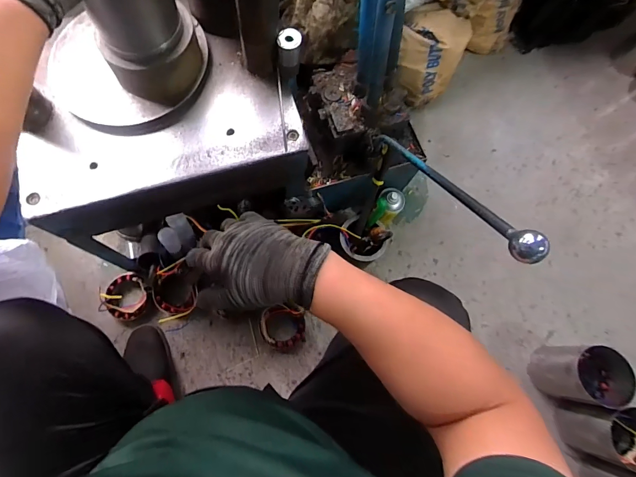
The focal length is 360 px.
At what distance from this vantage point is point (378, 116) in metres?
0.693

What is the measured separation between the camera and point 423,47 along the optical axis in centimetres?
99.1

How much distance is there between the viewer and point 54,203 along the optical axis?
522mm

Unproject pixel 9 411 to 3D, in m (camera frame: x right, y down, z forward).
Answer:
(-0.389, 0.216, 0.429)

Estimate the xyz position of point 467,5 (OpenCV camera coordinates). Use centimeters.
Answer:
(39.6, -62.8, 99.1)

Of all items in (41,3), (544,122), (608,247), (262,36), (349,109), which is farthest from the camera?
(544,122)

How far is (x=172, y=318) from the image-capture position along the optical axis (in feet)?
2.936

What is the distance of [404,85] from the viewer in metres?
1.069

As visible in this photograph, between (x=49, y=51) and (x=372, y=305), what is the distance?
667 millimetres

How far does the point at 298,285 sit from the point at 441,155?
0.904 meters

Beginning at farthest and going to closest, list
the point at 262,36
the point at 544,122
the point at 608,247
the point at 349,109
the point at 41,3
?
the point at 544,122 > the point at 608,247 > the point at 349,109 > the point at 262,36 > the point at 41,3

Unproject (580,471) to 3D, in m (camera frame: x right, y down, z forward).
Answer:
(0.576, 0.516, 0.886)

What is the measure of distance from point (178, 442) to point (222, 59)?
581 millimetres

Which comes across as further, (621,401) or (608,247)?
(608,247)

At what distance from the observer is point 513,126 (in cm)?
120.9

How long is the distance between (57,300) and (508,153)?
126.9 cm

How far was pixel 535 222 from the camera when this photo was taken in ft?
3.573

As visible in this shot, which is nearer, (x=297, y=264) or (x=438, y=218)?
(x=297, y=264)

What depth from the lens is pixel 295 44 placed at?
55.7cm

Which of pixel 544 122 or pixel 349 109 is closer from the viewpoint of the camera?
pixel 349 109

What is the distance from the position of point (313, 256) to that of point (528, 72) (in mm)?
1213

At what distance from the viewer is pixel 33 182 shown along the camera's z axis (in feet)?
1.723

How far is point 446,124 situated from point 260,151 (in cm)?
76.4
